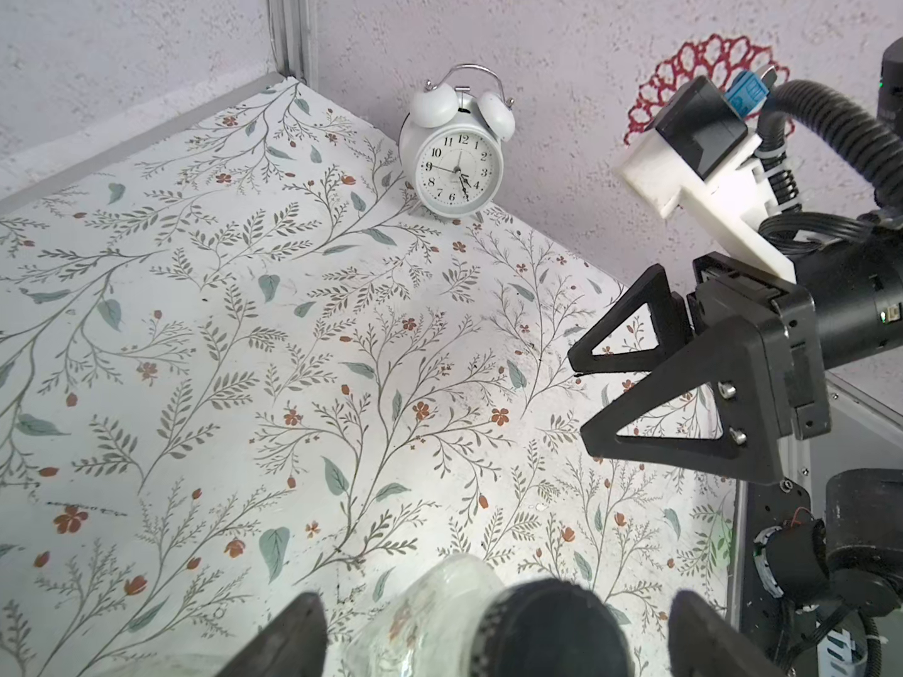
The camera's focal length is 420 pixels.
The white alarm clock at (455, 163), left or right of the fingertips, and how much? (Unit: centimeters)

left by 5.3 centimeters

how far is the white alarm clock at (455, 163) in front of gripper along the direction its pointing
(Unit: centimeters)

about 44.1 centimeters

